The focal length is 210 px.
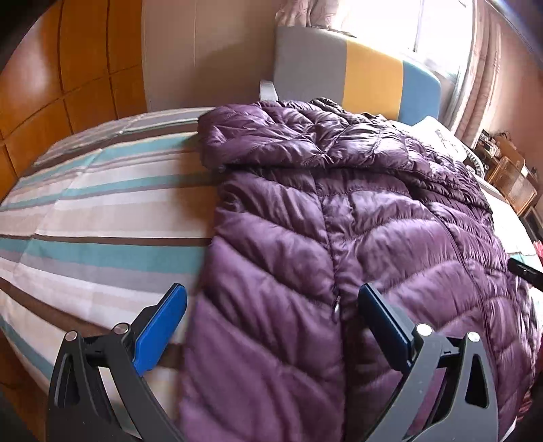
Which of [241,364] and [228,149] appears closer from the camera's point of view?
[241,364]

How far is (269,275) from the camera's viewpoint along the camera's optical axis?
112 millimetres

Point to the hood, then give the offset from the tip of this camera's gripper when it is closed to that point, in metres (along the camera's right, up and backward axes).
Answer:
[305, 136], offset (0.036, 0.126, -0.065)

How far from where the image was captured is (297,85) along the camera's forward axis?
86.5cm

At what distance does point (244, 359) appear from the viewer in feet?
0.272

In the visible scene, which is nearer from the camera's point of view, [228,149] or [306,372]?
[306,372]

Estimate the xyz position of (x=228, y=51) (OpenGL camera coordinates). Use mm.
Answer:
(-265, 1111, -948)

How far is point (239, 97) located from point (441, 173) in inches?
52.92

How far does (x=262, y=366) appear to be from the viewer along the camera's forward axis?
0.082 metres

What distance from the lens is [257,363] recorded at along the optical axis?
82mm

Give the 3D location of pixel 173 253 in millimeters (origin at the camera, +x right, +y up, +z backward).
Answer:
(-72, -20, -143)

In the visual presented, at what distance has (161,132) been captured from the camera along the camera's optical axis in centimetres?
30.9

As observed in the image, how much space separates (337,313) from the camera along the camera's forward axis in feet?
0.321

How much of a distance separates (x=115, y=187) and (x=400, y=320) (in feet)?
0.974

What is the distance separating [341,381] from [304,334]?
0.033 meters

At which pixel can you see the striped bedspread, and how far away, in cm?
[102,211], 17.6 cm

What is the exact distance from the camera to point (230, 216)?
5.45 inches

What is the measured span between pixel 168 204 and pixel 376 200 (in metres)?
0.186

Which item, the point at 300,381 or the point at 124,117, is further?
the point at 124,117
